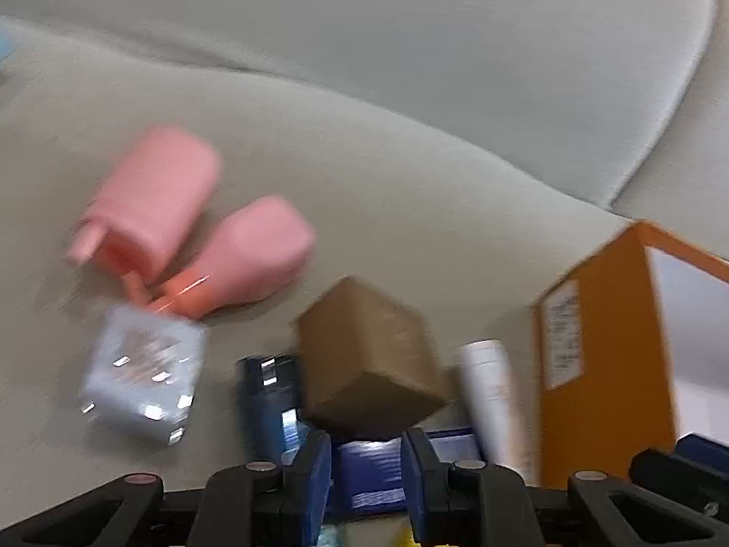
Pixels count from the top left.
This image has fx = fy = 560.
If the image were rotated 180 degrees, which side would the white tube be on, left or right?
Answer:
left
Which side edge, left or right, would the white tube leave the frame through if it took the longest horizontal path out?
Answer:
left
